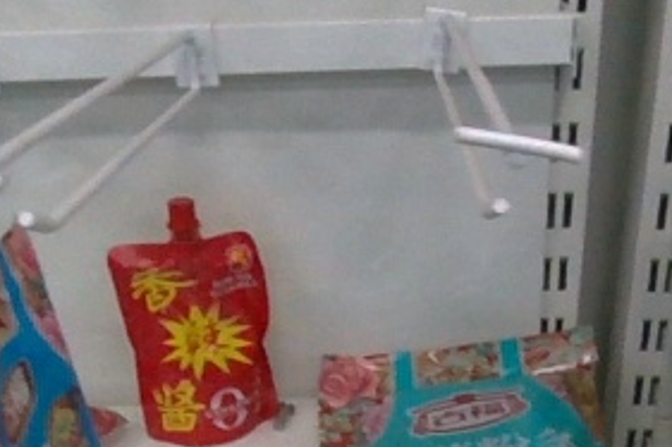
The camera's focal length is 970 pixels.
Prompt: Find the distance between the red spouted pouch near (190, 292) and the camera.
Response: 627 mm.

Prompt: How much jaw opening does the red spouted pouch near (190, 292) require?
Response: The red spouted pouch near (190, 292): about 92 mm.

